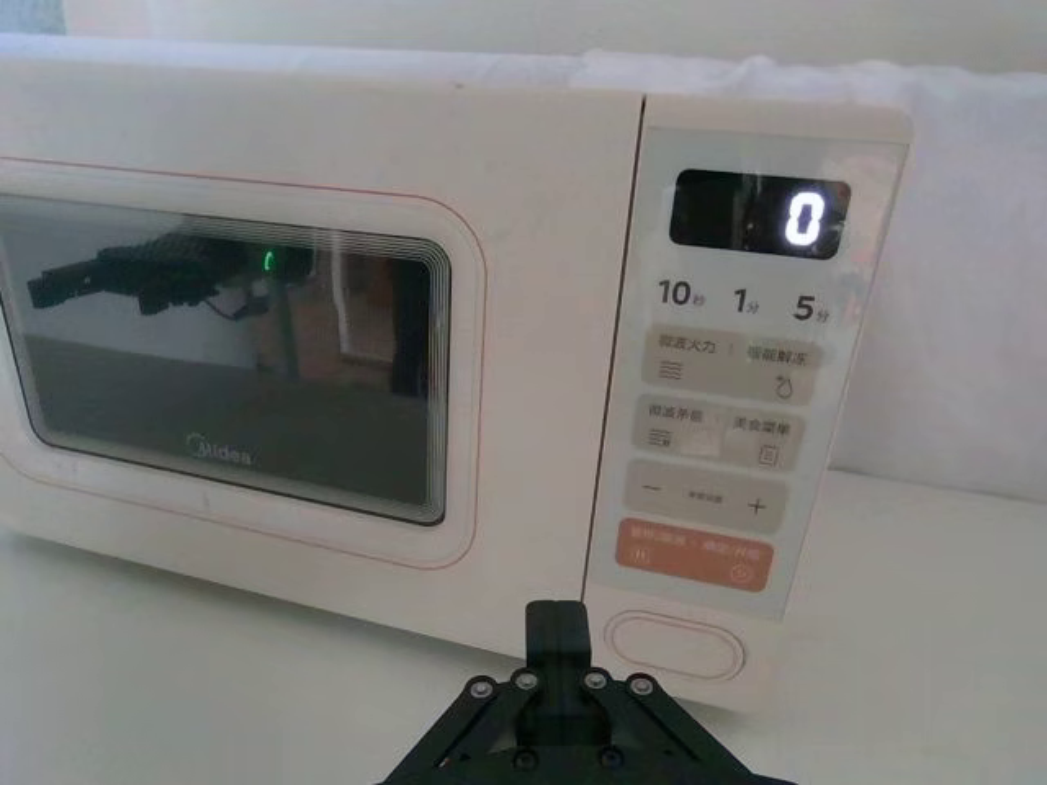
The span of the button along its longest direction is 59 mm.
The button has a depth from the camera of 272 mm.
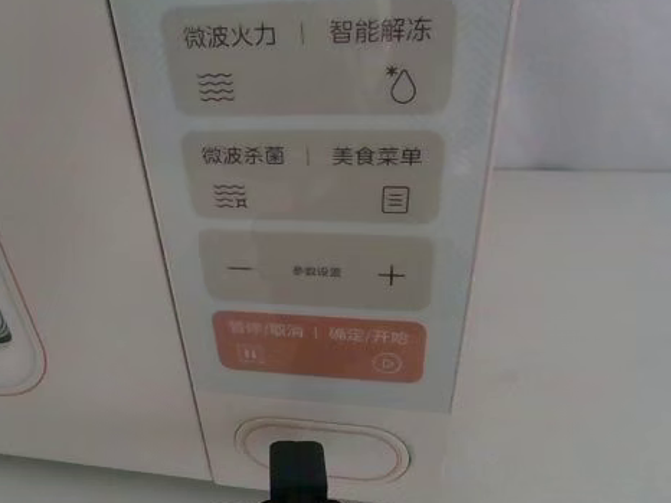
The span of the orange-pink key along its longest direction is 59 mm.
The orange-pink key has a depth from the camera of 161 mm.
